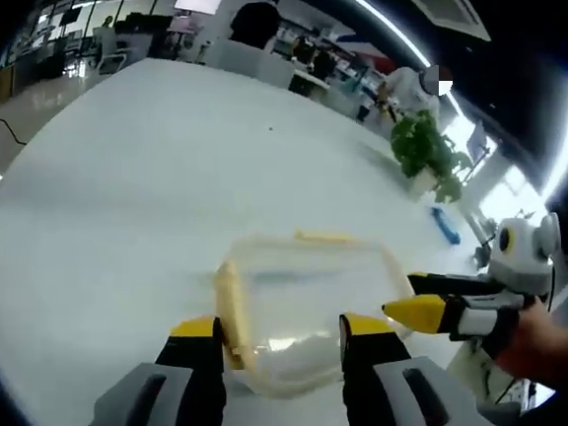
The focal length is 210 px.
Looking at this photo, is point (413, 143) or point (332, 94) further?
point (332, 94)

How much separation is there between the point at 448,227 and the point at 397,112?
1002mm

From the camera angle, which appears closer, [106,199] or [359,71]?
[106,199]

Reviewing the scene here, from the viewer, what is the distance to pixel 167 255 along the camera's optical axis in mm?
174

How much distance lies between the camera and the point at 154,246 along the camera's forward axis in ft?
0.567

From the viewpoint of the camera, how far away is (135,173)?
216 millimetres

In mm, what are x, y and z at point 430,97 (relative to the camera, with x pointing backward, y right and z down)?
(-1198, 1198, -963)

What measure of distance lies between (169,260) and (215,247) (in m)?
0.051

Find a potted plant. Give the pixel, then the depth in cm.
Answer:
(425, 151), 57.9 cm

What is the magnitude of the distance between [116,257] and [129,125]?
258mm

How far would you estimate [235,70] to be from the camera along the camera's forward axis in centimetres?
81.6

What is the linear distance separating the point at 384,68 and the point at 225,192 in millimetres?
5600

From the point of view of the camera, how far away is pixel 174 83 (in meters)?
0.470

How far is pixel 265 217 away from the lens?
0.878 ft

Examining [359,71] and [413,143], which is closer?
[413,143]

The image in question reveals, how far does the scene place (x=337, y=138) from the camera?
2.229 ft

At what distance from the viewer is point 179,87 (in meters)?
0.461

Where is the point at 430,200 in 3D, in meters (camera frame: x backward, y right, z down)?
(-0.825, 0.704, -0.065)

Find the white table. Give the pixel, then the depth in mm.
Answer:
[140, 180], 212 mm

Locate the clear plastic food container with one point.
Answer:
(307, 303)

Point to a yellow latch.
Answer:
[230, 309]
